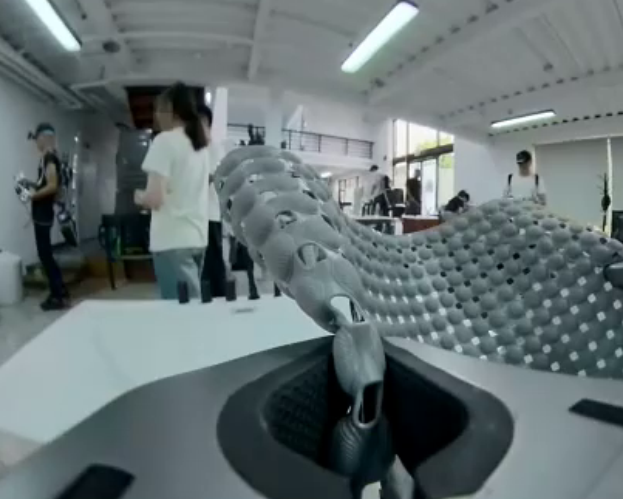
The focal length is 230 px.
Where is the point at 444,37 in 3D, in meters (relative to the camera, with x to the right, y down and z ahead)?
(1.288, -2.193, 1.575)

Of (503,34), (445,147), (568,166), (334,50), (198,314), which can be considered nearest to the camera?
(198,314)

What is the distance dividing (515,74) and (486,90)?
59.2cm

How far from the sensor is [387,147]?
5.282 m

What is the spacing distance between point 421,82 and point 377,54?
0.924 metres

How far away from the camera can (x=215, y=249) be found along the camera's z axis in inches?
71.04

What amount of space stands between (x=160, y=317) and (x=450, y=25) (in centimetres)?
305.4

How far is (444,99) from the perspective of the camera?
2.958m

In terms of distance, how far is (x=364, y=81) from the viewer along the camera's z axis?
2803 millimetres

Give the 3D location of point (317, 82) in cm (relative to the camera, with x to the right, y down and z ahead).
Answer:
(0.9, -239.7, 288.9)

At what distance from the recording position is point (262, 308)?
99.0 cm

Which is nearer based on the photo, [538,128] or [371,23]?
[371,23]

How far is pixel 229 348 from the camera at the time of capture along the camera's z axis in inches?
26.59

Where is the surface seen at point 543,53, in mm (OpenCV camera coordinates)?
(2433, -2122, 1211)

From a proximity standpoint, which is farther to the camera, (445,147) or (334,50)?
(445,147)

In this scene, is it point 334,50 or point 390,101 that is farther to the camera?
point 390,101

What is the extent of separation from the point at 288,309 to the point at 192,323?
376mm

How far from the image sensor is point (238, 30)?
1851 millimetres

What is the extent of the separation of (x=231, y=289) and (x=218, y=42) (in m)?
2.777

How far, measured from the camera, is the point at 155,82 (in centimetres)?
240.4

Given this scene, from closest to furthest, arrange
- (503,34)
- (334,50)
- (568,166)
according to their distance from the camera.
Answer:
(503,34) < (334,50) < (568,166)

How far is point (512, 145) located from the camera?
3625 mm

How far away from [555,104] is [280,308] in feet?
15.884
